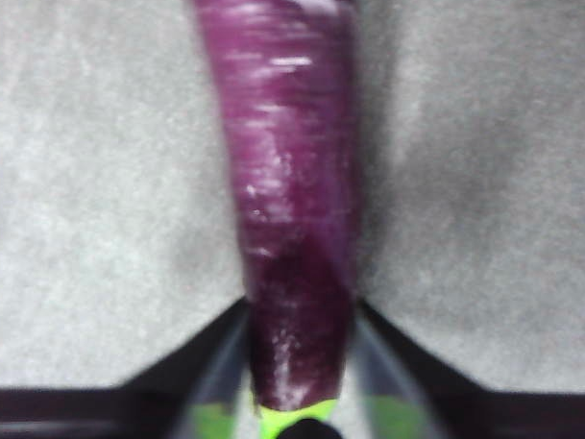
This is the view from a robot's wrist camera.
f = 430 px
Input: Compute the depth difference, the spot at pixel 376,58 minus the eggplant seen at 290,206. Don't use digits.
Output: One inch.
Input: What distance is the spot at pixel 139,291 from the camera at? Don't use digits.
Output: Six inches.
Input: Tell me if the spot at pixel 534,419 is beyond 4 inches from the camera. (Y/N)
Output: N.
